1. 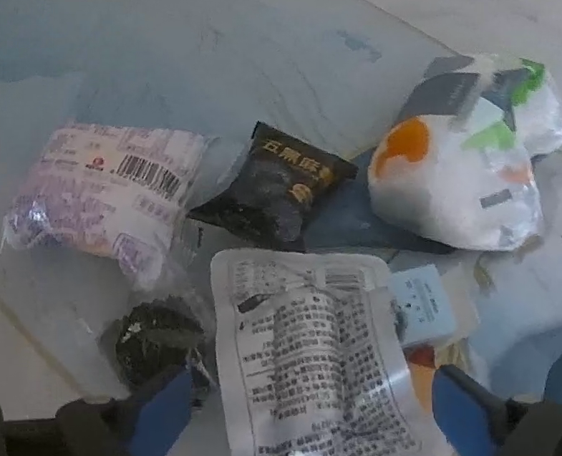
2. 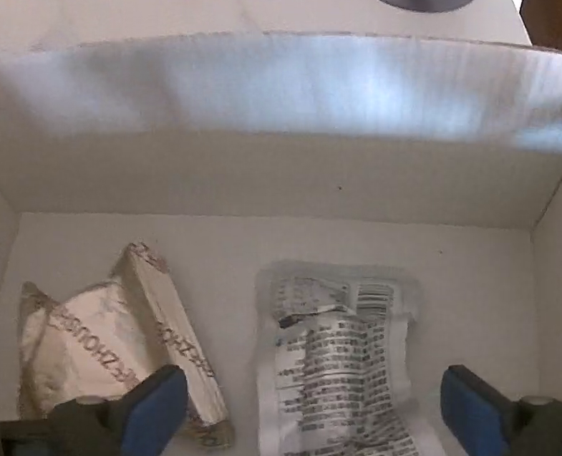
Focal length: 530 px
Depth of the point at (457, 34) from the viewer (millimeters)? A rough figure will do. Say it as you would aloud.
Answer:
Two hundred seventy-eight millimetres.
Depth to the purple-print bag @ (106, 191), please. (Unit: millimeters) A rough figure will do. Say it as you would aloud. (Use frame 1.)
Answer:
Two hundred five millimetres.
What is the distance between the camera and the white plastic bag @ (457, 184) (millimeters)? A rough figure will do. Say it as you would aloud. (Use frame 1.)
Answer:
Two hundred eleven millimetres.
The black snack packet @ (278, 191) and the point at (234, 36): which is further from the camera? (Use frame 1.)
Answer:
The point at (234, 36).
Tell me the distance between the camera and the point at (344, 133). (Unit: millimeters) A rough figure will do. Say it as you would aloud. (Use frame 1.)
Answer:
Two hundred fifty-eight millimetres.
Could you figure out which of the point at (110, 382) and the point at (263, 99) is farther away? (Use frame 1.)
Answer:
The point at (263, 99).
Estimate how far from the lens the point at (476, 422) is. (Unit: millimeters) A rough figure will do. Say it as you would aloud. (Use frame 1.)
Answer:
Ninety-five millimetres.
